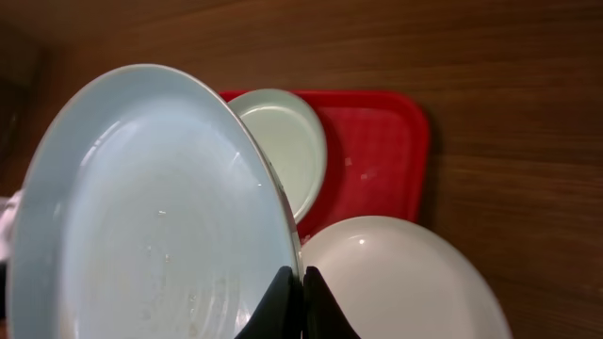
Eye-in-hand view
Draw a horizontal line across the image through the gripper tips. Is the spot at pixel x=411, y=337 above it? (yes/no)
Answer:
No.
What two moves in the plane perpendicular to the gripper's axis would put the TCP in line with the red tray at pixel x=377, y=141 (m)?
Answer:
0.077 m to the right, 0.032 m down.
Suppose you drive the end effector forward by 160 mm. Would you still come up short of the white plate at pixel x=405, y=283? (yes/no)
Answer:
No.
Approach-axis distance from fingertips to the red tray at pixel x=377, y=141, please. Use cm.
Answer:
21.9 cm.
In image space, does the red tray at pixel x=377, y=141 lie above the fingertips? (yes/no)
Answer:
Yes.
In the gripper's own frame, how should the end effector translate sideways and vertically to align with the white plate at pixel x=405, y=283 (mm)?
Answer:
87 mm to the right, 119 mm down.
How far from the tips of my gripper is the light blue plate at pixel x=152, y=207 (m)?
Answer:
0.075 m.
